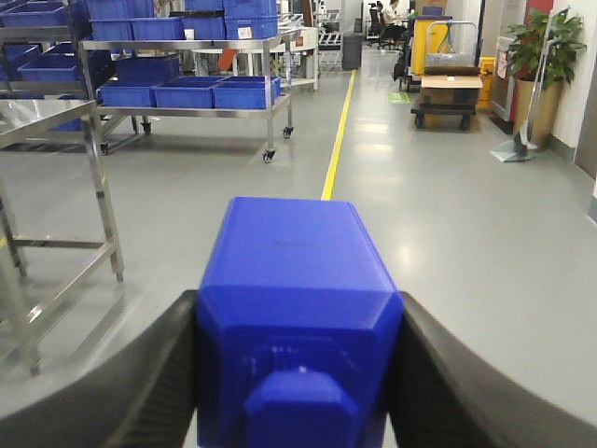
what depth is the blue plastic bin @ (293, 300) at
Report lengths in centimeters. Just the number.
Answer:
10.1
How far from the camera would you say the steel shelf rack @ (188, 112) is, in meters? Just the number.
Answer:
3.526
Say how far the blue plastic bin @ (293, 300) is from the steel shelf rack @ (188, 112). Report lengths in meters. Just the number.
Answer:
3.610
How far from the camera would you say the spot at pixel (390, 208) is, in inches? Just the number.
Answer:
107.0
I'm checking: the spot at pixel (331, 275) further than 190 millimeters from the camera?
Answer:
nope
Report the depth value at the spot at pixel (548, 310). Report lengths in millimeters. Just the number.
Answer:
1805
